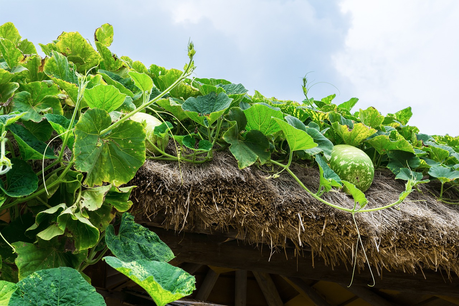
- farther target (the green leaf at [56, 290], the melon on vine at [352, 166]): melon on vine
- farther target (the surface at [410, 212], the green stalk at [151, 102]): surface at [410, 212]
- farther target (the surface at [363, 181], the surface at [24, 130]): surface at [363, 181]
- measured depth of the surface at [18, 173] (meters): 1.20
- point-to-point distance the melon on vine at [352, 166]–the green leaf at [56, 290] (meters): 1.33
